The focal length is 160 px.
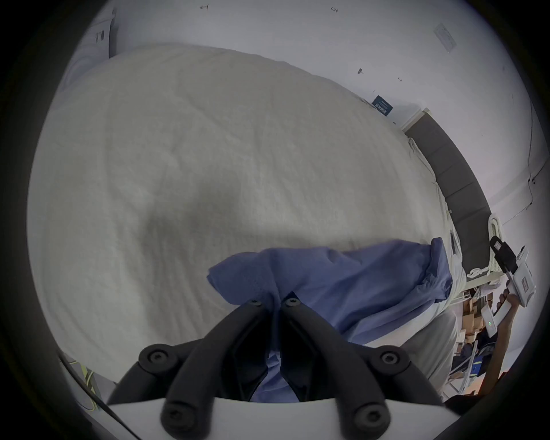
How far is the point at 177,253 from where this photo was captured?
0.440 feet

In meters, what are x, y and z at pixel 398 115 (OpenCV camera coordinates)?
(0.944, -0.814, 0.837)

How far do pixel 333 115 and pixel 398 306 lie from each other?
48.4 centimetres

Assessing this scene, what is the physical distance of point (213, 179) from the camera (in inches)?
6.97

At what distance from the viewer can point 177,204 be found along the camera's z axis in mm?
151

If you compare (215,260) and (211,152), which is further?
(211,152)

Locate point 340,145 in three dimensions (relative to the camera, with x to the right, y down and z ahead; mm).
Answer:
(142, -166, 316)

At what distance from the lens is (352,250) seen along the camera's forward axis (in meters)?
0.210

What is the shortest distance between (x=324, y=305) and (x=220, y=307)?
0.112 meters

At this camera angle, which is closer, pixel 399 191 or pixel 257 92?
pixel 257 92

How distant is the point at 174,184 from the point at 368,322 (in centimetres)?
29.4

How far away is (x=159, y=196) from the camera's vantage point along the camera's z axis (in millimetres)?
146

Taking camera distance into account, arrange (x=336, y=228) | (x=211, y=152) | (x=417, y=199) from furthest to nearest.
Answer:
(x=417, y=199)
(x=336, y=228)
(x=211, y=152)

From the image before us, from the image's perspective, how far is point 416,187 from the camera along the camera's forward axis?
461 mm

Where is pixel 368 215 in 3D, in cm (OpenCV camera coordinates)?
(16.7, -0.9, 26.2)

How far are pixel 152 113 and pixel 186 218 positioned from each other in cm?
20.6

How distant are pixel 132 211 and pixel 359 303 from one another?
285 millimetres

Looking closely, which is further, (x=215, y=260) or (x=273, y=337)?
(x=215, y=260)

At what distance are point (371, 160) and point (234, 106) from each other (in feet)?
1.136

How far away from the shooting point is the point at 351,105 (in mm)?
543

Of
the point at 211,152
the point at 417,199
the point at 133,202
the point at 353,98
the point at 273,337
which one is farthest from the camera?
the point at 353,98

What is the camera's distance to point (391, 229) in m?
0.281

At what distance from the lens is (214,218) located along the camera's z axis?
161mm
